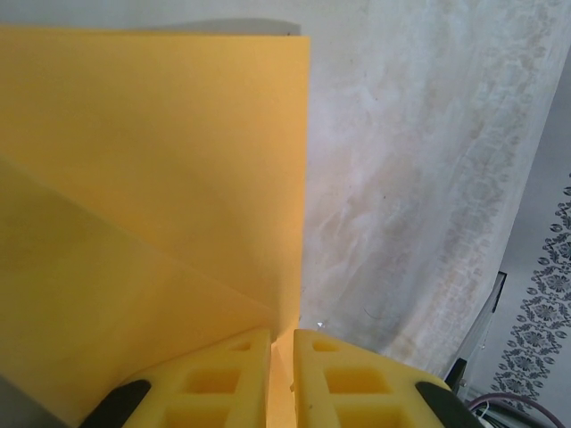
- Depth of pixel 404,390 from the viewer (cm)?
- About 6.1cm
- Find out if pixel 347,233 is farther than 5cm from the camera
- Yes
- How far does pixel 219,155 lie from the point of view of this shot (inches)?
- About 2.5in
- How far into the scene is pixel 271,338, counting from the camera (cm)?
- About 9.4cm
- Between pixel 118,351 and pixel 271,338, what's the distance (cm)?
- About 4.4cm
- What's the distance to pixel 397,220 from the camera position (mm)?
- About 146mm
